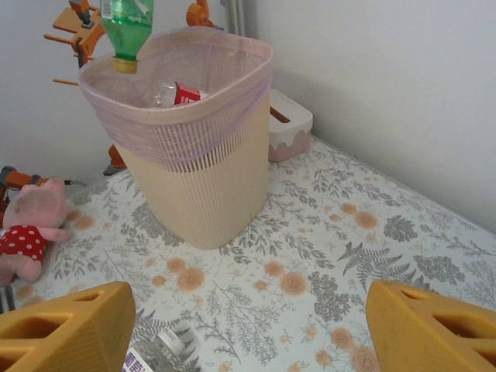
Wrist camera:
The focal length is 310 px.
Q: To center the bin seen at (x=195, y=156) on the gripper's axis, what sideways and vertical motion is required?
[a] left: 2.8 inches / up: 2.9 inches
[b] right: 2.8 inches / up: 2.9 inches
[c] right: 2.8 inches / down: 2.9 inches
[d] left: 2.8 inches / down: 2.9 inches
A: [d] left: 2.8 inches / down: 2.9 inches
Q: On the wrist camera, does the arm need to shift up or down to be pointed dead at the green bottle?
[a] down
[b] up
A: [b] up
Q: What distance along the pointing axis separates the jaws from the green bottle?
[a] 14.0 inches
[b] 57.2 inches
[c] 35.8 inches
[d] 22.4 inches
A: [a] 14.0 inches
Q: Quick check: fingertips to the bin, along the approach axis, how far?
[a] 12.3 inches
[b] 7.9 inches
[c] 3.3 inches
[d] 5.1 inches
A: [a] 12.3 inches
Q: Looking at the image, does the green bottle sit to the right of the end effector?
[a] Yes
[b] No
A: [b] No
